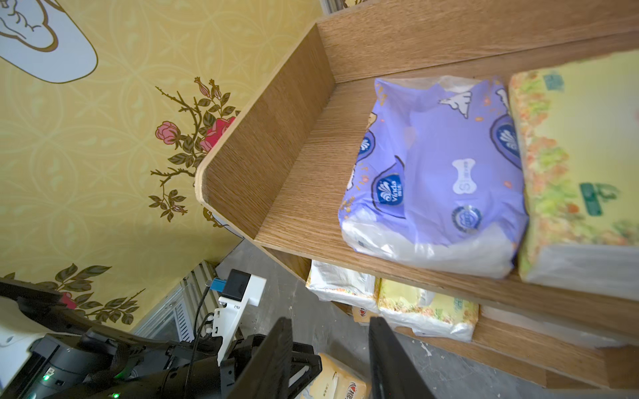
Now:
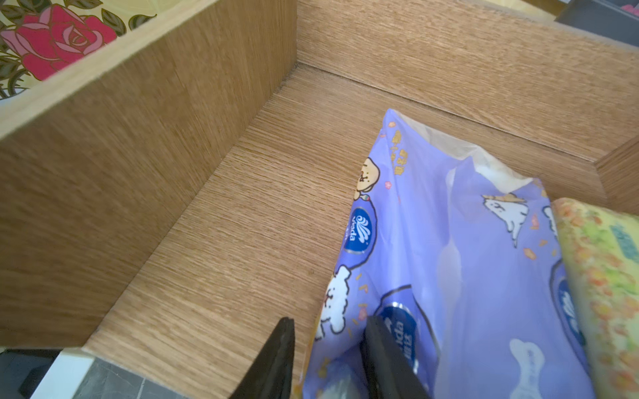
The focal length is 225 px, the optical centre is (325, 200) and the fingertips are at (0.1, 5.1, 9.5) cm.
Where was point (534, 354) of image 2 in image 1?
[468, 162]
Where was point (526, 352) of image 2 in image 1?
[463, 163]
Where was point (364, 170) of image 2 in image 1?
[369, 119]
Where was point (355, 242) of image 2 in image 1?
[360, 151]
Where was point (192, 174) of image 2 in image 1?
[284, 159]
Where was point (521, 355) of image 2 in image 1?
[459, 165]
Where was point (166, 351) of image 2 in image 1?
[285, 236]
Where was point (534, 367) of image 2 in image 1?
[467, 168]
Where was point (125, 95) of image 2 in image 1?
[253, 122]
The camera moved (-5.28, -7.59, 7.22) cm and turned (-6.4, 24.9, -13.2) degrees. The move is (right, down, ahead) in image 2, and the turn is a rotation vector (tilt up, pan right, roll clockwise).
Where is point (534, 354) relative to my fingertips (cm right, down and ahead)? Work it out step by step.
Same point in image 1: (468, 162)
Lens distortion: small
With the camera's turn undone = (468, 162) rotated by (6.4, -24.9, 13.2) degrees = (363, 162)
Disparity in y = 162 - 354 = -192 px
Pixels from centre = 162 - 200 = -38 px
Depth = (focal length * move down - pixels from centre * move ahead) / disparity = (225 * (-7.59) - (-38) * 7.22) / (-192) = (-1707.75 - (-274.36)) / (-192) = -1433.39 / (-192) = 7.5 cm
Right of the camera: about 7.0 cm
Down from the camera: about 4.8 cm
From the fingertips = (right, down, depth) - fingertips = (7.0, 4.8, 7.5) - (0.1, 5.1, 9.5) = (6.9, -0.3, -2.0) cm
Is that point where the fingertips would close? no
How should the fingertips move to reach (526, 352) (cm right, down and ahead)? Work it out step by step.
Same point in image 1: (463, 163)
Lens distortion: small
With the camera's turn undone = (463, 163) rotated by (6.4, -24.9, 13.2) degrees = (360, 162)
Disparity in y = 162 - 352 = -190 px
Pixels from centre = 162 - 200 = -38 px
Depth = (focal length * move down - pixels from centre * move ahead) / disparity = (225 * (-7.59) - (-38) * 7.22) / (-190) = (-1707.75 - (-274.36)) / (-190) = -1433.39 / (-190) = 7.5 cm
Right of the camera: about 6.7 cm
Down from the camera: about 4.7 cm
From the fingertips = (right, down, depth) - fingertips = (6.7, 4.7, 7.5) - (0.1, 5.1, 9.5) = (6.6, -0.4, -2.0) cm
Is that point where the fingertips would close? no
